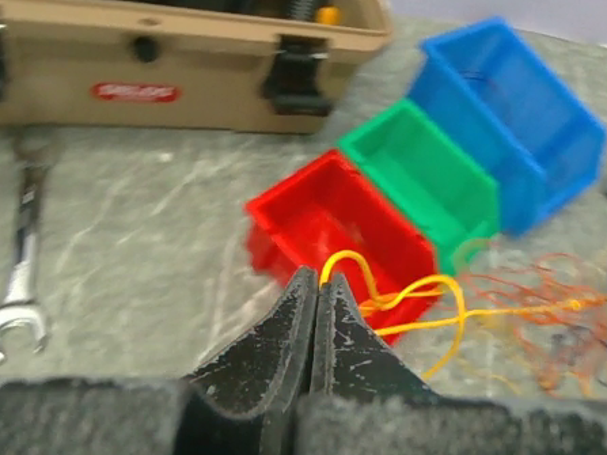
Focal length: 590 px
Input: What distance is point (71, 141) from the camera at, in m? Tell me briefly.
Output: In this image, the depth of point (71, 141) is roughly 0.595 m.
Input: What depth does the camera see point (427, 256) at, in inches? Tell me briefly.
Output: From the viewpoint of this photo, point (427, 256) is 22.0 in away.
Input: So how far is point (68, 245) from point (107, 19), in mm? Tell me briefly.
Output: The vector from point (68, 245) to point (107, 19) has a length of 204 mm.
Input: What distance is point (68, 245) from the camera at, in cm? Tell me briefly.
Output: From the lens, point (68, 245) is about 54.2 cm away.
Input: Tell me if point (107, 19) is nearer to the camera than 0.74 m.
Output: Yes.
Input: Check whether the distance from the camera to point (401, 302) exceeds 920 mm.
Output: No.
